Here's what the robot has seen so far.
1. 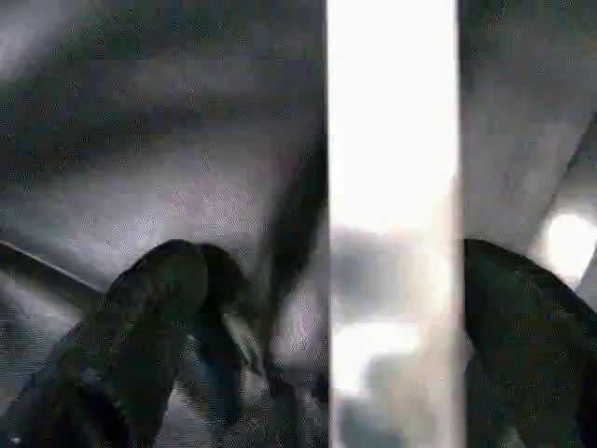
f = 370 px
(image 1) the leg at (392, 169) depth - 3.3 inches
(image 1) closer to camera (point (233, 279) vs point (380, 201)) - Point (380, 201)
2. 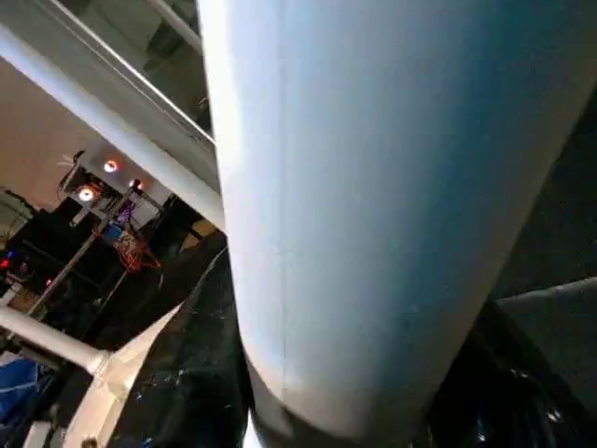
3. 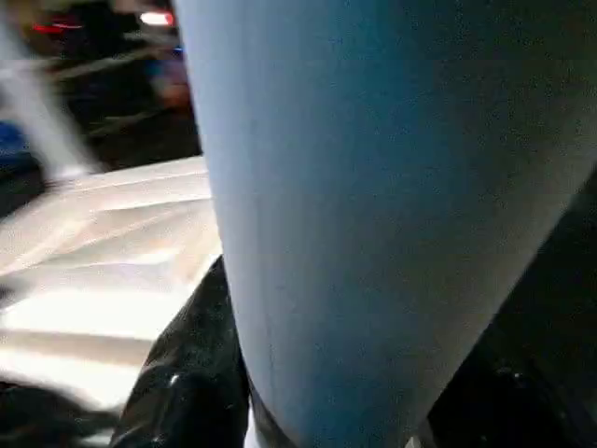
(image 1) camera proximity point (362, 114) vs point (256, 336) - Point (362, 114)
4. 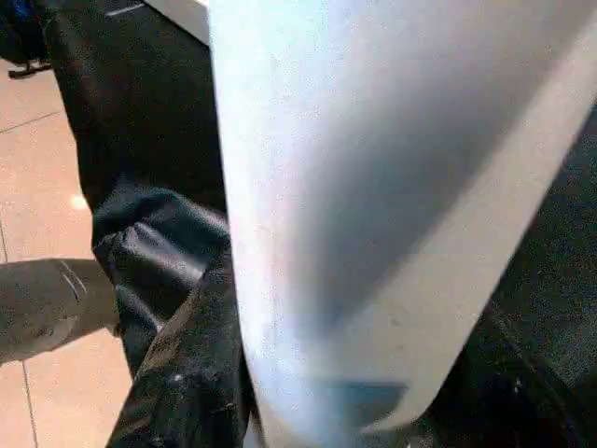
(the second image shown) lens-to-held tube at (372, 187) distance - 1.8 inches
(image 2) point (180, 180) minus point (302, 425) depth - 14.4 inches
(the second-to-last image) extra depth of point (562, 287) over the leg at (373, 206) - 9.2 inches
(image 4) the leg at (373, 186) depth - 1.7 inches
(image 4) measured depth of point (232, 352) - 2.6 inches
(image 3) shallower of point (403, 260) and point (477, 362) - Point (403, 260)
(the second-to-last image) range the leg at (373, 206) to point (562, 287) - 12.0 inches
